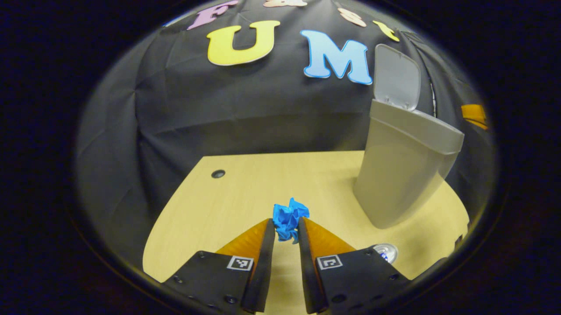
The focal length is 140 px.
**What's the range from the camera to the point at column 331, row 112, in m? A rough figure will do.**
0.58 m

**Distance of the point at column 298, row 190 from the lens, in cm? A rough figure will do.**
41 cm

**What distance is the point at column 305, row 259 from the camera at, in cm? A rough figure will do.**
7 cm

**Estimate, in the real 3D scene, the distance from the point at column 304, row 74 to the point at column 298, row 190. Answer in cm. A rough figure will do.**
53 cm

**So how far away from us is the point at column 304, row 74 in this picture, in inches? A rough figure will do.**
19 in

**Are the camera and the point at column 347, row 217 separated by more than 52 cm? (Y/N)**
N

